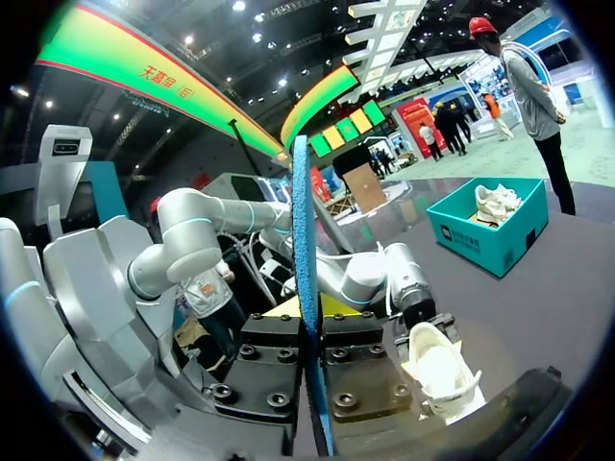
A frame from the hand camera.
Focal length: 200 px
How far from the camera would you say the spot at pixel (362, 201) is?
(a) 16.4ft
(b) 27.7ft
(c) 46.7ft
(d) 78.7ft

(a)

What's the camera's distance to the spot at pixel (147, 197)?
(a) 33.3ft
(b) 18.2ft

(b)

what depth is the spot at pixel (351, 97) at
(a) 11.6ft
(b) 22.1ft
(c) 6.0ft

(b)

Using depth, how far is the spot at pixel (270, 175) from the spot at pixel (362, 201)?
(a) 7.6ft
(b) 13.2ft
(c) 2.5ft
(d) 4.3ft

(b)

